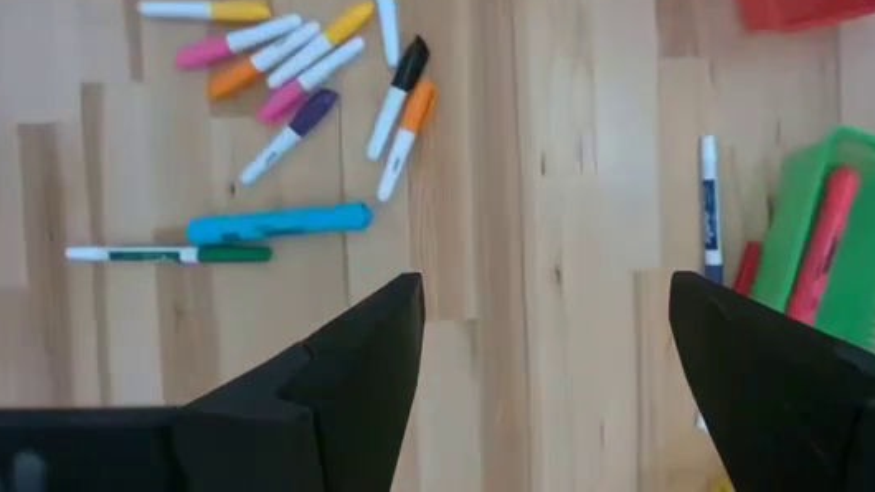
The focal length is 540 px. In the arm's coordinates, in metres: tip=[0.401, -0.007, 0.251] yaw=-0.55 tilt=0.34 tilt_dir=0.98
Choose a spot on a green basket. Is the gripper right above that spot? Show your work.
Green basket: pixel (872, 255)
Spot straight below the gripper: (503, 215)
Offset right in the picture ≈ 0.264 m
Offset up in the picture ≈ -0.027 m
Picture right, in the arm's axes = (cos(yaw), sin(yaw)) = (cos(-0.55), sin(-0.55)) = (0.853, -0.523)
Picture up, in the arm's axes = (-sin(yaw), cos(yaw)) = (0.523, 0.853)
Move = offset right × picture right + offset up × picture up = 0.264 × (0.853, -0.523) + (-0.027) × (0.523, 0.853) = (0.211, -0.161) m
New position = tip + move = (0.401, -0.007) + (0.211, -0.161) = (0.612, -0.168) m
Distance to move = √(0.211² + (-0.161)²) = 0.265 m
Lined up (within 0.02 m)? 0.265 ≥ 0.02, so no
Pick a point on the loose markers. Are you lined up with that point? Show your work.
Loose markers: pixel (288, 63)
Spot straight below the gripper: (503, 215)
Offset right in the picture ≈ -0.146 m
Offset up in the picture ≈ 0.102 m
Picture right, in the arm's axes = (cos(yaw), sin(yaw)) = (cos(-0.55), sin(-0.55)) = (0.853, -0.523)
Picture up, in the arm's axes = (-sin(yaw), cos(yaw)) = (0.523, 0.853)
Move = offset right × picture right + offset up × picture up = -0.146 × (0.853, -0.523) + 0.102 × (0.523, 0.853) = (-0.071, 0.163) m
New position = tip + move = (0.401, -0.007) + (-0.071, 0.163) = (0.330, 0.156) m
Distance to move = √((-0.071)² + 0.163²) = 0.178 m
Lined up (within 0.02 m)? 0.178 ≥ 0.02, so no
